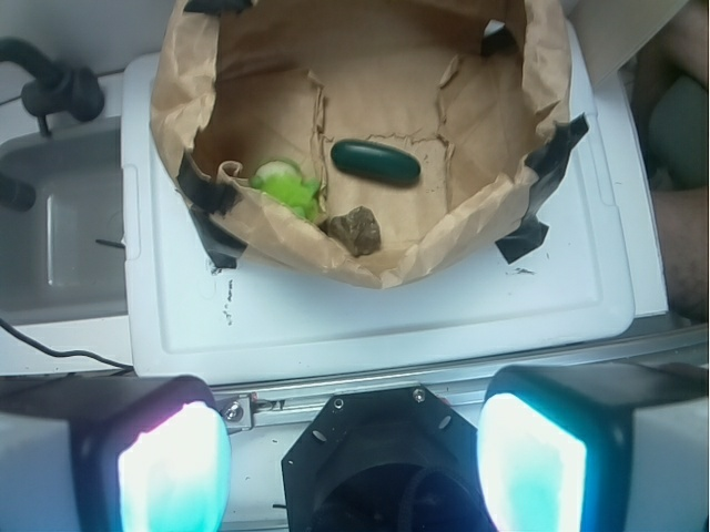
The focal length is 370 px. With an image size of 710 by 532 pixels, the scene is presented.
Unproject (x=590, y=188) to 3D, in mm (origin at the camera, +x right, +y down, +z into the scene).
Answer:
(210, -68, 292)

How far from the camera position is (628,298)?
0.922ft

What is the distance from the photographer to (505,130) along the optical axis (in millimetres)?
293

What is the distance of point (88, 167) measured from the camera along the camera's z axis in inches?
14.86

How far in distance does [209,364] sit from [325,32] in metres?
0.29

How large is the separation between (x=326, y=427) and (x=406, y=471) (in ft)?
0.29

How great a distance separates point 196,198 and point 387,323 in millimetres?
171

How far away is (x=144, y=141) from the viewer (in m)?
0.31

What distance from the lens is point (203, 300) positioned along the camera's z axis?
0.968ft

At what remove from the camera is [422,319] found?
0.940 ft

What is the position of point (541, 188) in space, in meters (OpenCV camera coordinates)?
(0.104, -0.042, 0.182)

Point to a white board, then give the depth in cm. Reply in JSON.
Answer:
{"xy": [365, 309], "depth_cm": 28.9}

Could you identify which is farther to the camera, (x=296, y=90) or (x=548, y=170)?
(x=296, y=90)

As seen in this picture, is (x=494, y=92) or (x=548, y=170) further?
(x=494, y=92)

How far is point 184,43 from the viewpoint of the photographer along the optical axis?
0.20 metres

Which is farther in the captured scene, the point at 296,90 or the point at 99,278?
the point at 99,278

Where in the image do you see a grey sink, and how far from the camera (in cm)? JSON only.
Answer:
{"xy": [61, 222], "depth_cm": 38.7}

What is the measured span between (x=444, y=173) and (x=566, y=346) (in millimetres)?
170

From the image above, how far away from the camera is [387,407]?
27.2cm
